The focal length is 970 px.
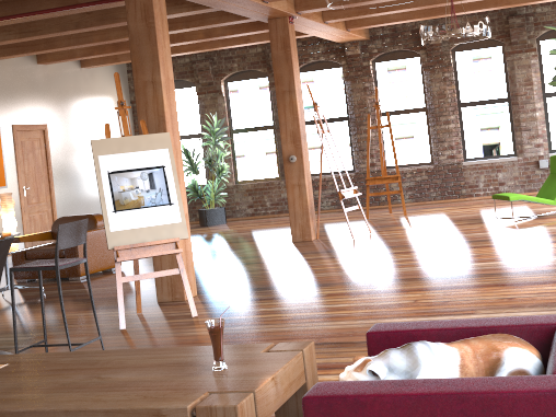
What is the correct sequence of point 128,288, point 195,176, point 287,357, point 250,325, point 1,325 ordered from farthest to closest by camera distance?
point 195,176
point 128,288
point 1,325
point 250,325
point 287,357

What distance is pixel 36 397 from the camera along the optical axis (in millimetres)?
3491

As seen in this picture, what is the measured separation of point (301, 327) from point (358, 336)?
2.13 feet

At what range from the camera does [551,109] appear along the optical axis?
1696 cm

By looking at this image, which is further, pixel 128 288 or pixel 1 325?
pixel 128 288

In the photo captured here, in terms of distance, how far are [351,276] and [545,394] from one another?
6.81 m

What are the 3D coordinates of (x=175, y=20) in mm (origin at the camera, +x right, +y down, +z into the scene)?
(-1450, -2666, 13571)

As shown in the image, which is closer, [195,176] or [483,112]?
[483,112]

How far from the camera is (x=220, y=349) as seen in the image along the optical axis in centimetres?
360

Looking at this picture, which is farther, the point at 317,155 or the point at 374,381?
the point at 317,155

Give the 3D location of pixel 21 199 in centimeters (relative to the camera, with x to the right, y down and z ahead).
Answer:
(-403, -14, 1523)

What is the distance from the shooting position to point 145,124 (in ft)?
27.6

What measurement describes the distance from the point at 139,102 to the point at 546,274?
3.98m

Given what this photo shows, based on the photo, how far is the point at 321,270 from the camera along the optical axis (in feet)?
33.3

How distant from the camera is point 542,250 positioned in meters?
9.90

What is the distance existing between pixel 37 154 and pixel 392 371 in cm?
1335

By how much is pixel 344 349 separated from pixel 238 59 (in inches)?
500

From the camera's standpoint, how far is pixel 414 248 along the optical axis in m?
11.1

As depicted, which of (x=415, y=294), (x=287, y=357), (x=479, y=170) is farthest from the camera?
(x=479, y=170)

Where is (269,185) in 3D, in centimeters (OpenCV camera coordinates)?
(-16, -44, 1849)

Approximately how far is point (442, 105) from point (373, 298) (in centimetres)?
983

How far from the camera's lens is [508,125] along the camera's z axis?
56.4 ft

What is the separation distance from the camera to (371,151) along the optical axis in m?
17.8
